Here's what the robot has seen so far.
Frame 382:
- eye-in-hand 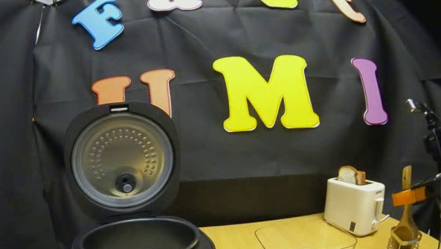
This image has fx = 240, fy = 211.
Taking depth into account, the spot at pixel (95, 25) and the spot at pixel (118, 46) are 9 inches apart.
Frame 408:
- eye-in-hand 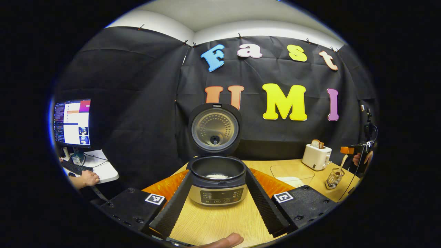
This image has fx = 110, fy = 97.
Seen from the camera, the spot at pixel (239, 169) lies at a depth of 13 inches.
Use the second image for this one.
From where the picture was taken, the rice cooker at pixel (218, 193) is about 9 inches away.
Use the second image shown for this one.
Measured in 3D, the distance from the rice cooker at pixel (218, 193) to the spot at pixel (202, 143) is 10 inches.
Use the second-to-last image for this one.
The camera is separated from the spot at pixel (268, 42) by 31 inches.
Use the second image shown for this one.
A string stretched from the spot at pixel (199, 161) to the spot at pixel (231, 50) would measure 40 inches.
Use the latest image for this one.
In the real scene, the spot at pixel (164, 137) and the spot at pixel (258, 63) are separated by 40 inches, point to point.
